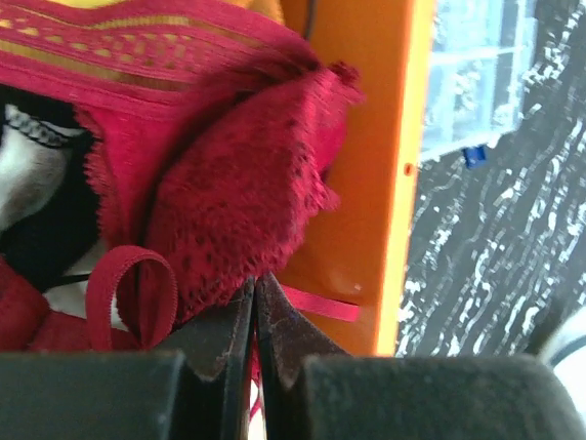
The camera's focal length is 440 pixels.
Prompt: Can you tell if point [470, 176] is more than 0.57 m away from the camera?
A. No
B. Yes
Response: A

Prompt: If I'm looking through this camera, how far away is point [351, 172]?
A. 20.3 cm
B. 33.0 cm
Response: A

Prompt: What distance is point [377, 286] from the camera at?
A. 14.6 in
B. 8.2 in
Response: B

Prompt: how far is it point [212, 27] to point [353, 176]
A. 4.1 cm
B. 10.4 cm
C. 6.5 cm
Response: B

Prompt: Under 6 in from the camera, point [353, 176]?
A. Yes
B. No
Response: B

